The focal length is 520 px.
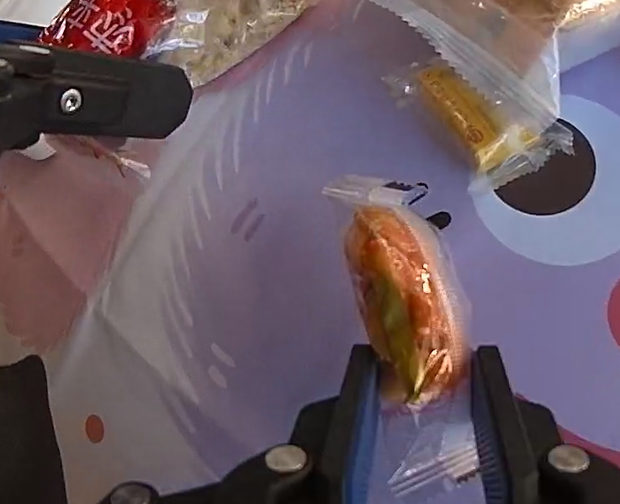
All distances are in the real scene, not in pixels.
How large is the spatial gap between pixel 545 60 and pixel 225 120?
0.145 meters

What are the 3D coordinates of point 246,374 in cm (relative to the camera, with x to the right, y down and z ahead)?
(-2.5, 4.6, 18.9)

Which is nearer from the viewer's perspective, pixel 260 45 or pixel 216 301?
pixel 216 301

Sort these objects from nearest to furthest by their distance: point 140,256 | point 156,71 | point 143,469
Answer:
point 156,71 → point 143,469 → point 140,256

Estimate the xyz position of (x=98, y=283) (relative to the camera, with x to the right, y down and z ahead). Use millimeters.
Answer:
(-102, 16, 230)

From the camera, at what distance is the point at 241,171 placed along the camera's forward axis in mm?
216

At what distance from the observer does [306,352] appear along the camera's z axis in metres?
0.183

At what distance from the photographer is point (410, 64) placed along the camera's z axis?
0.202m

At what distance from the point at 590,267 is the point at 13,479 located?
285mm

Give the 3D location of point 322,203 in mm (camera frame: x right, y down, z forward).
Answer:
(5, -19, 198)

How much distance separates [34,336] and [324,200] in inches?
6.69

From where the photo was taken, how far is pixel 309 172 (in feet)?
0.669

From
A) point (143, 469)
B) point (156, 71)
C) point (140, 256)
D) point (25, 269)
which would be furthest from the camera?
point (25, 269)

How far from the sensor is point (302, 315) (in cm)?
18.8

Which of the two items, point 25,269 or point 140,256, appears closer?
point 140,256

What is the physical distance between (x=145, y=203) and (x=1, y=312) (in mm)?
119

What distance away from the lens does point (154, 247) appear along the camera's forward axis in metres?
0.222

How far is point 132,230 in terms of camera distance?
230 millimetres

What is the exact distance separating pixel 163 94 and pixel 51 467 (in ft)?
0.628

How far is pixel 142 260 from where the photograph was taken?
0.223m

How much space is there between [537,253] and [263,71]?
5.80 inches

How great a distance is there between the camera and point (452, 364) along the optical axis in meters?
0.113

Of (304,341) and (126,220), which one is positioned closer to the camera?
(304,341)
